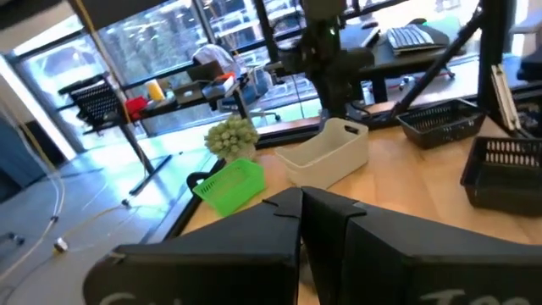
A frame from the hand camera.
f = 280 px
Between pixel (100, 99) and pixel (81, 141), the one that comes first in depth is pixel (100, 99).
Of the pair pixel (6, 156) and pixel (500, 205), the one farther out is pixel (6, 156).
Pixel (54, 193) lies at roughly three hundred forty centimetres from the camera.
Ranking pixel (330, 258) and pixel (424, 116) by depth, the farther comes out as pixel (424, 116).
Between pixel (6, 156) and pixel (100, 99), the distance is two hundred sixty-one centimetres.
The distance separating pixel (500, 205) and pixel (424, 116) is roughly thirty-one centimetres.
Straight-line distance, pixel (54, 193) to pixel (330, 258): four hundred thirty-four centimetres.
